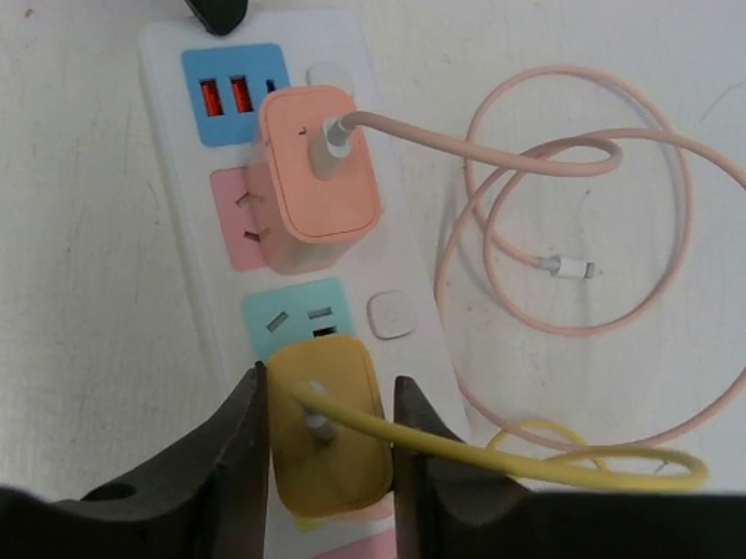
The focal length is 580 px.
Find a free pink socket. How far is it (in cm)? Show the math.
Position in the image: (230, 186)
Edges: (226, 170), (248, 269)
Size in the image = √((248 − 226)² + (269 − 170)²) = 101 px
True size ≈ 3.3 cm
Distance = focal length × true size / size in the image = 580 × 3.3 / 101 = 19.0 cm
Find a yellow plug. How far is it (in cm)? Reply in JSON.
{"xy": [335, 477], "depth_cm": 13.1}
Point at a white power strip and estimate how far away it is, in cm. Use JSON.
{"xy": [322, 42], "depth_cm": 20.3}
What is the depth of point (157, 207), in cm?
20.6
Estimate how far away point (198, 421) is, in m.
0.20
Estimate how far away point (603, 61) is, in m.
0.28
